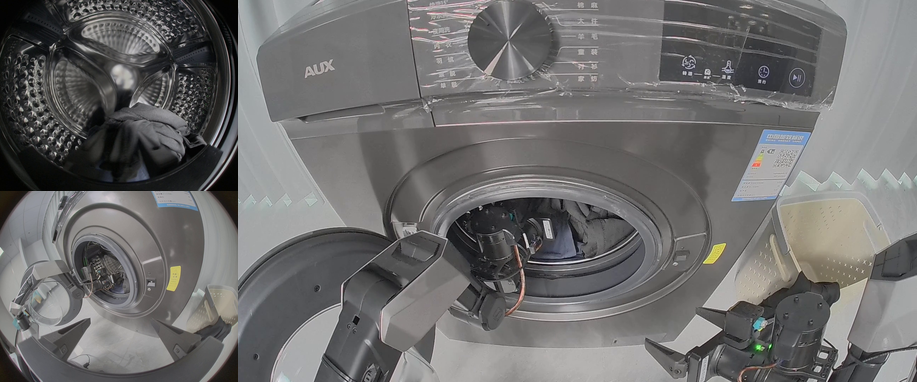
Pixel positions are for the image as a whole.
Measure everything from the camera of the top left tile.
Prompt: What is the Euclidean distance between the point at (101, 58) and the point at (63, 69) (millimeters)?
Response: 125

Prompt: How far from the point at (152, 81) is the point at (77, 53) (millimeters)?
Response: 256

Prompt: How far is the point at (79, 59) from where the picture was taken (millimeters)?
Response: 146

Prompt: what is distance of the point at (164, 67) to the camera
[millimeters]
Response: 205

